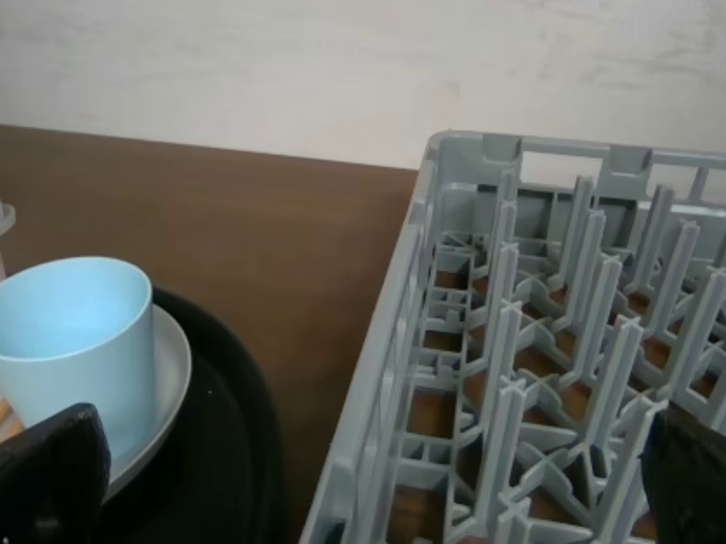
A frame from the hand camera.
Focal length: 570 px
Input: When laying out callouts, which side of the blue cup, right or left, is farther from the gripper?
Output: left
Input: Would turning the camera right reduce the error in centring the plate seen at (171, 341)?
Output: no
